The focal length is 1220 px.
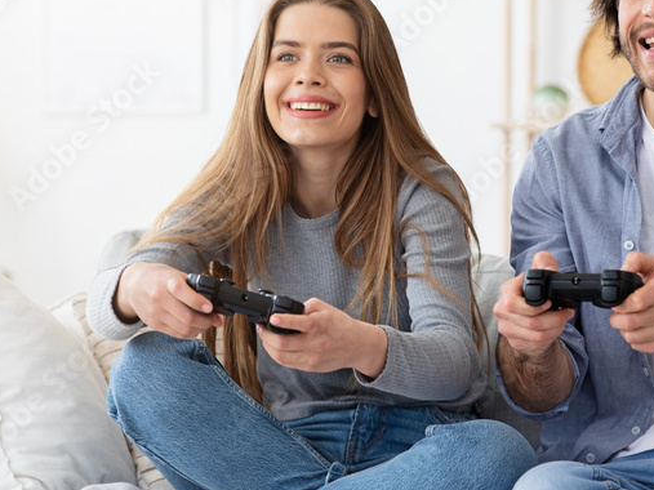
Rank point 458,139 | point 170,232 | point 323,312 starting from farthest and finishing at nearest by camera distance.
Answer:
point 458,139
point 170,232
point 323,312

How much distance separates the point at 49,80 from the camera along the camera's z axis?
3.63 m

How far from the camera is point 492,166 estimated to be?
3381 mm

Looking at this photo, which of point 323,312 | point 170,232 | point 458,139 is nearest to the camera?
point 323,312

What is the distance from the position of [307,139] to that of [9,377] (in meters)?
0.53

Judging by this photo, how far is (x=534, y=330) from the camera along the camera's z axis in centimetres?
143

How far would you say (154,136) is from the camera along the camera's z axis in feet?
11.7

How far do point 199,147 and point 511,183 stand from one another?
35.7 inches

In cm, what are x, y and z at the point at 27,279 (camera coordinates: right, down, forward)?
(-88, 10, 366)

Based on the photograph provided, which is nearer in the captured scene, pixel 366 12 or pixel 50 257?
pixel 366 12

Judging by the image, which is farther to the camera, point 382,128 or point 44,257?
point 44,257

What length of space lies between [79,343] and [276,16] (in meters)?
0.57

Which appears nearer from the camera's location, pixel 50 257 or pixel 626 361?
pixel 626 361

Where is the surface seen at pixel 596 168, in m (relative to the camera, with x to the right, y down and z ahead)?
(0.37, -0.10, 1.66)

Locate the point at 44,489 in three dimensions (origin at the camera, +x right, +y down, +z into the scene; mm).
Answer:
(-379, 328, 1676)

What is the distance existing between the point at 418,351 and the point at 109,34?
2306 mm

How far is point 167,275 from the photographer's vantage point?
152 centimetres

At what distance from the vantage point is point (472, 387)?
169cm

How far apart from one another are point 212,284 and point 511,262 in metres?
0.47

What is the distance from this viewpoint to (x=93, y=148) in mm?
3619

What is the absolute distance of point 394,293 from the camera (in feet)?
5.51

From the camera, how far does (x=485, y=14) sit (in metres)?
3.37

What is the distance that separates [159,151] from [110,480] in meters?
1.93
